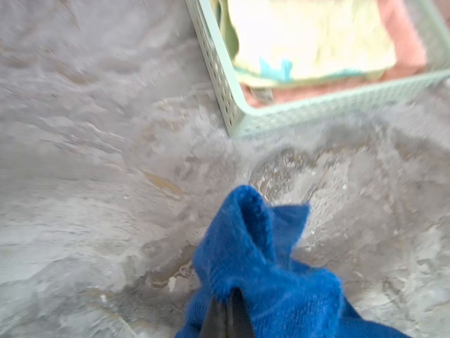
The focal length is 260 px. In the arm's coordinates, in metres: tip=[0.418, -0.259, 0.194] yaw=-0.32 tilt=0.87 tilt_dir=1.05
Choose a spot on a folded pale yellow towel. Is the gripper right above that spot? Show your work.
Folded pale yellow towel: pixel (308, 36)
Where the gripper would land: (183, 282)
Error right in the picture ≈ 0.149 m
Error up in the picture ≈ 0.284 m
Picture right, in the arm's axes = (cos(yaw), sin(yaw)) = (cos(-0.32), sin(-0.32)) = (0.949, -0.315)
Picture up, in the arm's axes = (-sin(yaw), cos(yaw)) = (0.315, 0.949)
Move = error right × picture right + error up × picture up = 0.149 × (0.949, -0.315) + 0.284 × (0.315, 0.949) = (0.231, 0.223) m
Goal = tip + move = (0.418, -0.259) + (0.231, 0.223) = (0.649, -0.036) m
Distance to move = √(0.231² + 0.223²) = 0.321 m
Lined up (within 0.02 m)? 0.321 ≥ 0.02, so no
